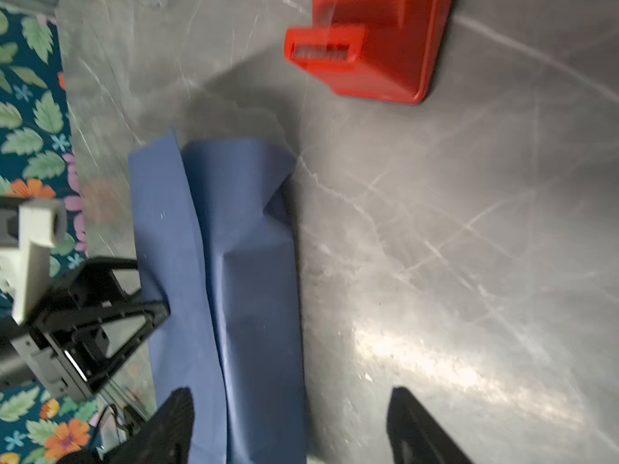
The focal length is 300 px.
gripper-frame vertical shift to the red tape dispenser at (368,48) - 3.7 inches up.
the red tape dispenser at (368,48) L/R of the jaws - Right.
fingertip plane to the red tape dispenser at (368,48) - 3.0 inches.
